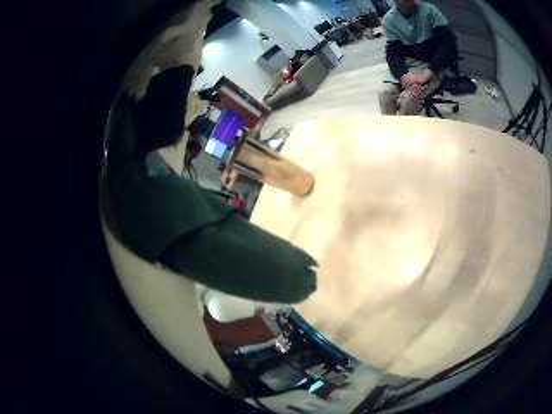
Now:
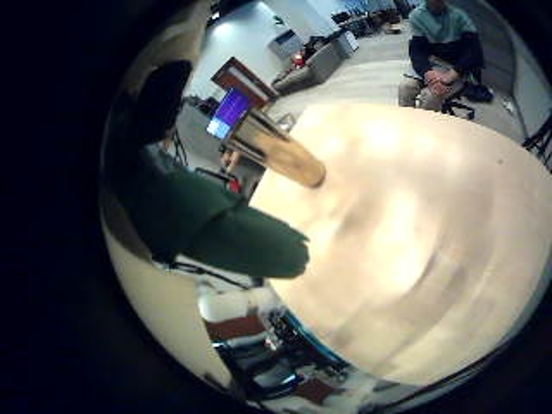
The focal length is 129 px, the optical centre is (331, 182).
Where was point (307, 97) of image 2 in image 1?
[298, 110]
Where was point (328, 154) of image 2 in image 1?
[317, 165]
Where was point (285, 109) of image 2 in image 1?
[278, 124]
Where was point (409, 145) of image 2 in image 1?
[384, 150]
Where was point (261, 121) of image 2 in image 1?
[254, 146]
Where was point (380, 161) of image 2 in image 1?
[359, 167]
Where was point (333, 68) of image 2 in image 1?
[320, 79]
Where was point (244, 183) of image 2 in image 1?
[244, 199]
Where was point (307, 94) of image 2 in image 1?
[298, 106]
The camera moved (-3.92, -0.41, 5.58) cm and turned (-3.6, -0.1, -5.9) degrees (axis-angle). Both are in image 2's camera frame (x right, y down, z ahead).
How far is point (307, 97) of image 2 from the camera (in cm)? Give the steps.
Same point in image 1: (298, 110)
Lens distortion: too large to triangulate
Depth ≈ 236.2 cm
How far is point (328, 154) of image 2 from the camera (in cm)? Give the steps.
Same point in image 1: (317, 165)
Lens distortion: small
Corrected for the turn = (317, 165) rotated by (3.6, 0.1, 5.9) degrees = (319, 155)
Disparity in x = 319 − 328 = -9 px, too small to triangulate
Depth ≈ 45.0 cm
